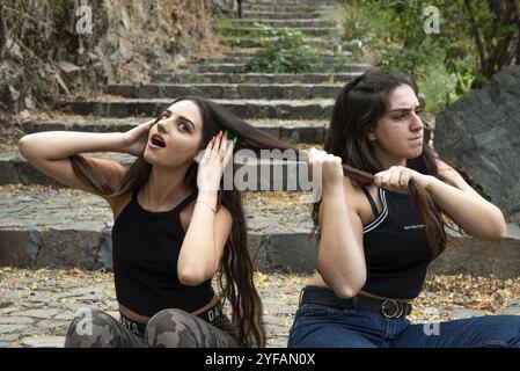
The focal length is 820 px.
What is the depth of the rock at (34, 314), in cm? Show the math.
Edge pixels: (10, 314), (57, 313)
Actual span ~ 23.3 cm
Apparent span = sqrt((57 - 10)**2 + (314 - 313)**2) = 47 px
Depth = focal length * actual span / apparent span = 820 * 23.3 / 47 = 406.5 cm
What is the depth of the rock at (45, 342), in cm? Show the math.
Edge pixels: (21, 341), (64, 341)
Actual span ~ 19.1 cm
Apparent span = 64 - 21 = 43 px
Depth = focal length * actual span / apparent span = 820 * 19.1 / 43 = 364.2 cm
